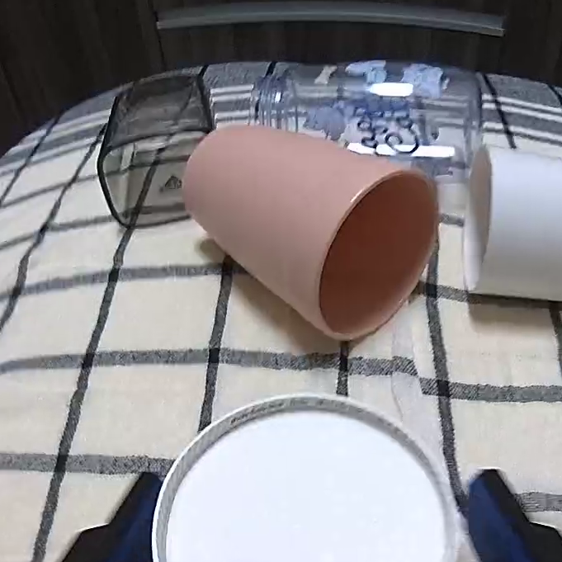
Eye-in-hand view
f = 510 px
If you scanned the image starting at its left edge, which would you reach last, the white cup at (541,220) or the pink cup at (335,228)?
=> the white cup
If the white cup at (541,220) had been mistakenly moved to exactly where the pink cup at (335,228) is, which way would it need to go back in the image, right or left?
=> right
